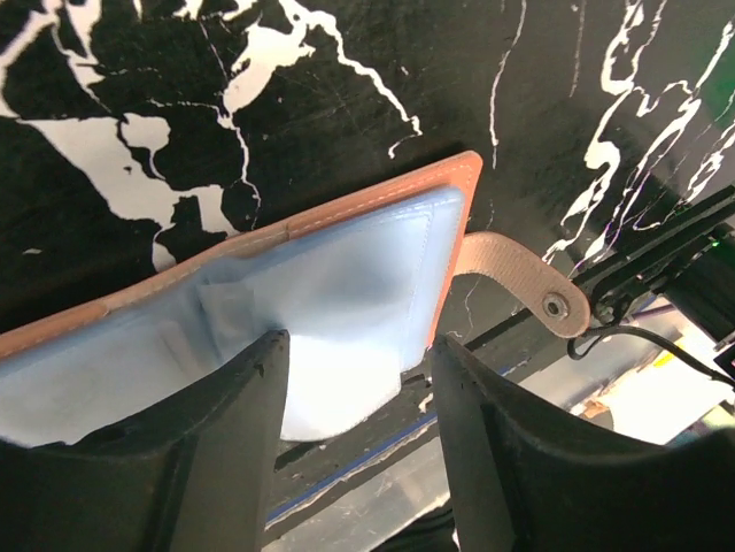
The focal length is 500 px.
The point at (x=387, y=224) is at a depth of 13.1 cm.
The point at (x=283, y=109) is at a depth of 9.6 cm.
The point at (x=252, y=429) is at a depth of 10.1 cm.
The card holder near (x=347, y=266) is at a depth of 13.3 cm.
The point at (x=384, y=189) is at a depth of 12.7 cm.
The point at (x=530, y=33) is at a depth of 11.8 cm.
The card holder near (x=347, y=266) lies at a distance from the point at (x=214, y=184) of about 4.4 cm.
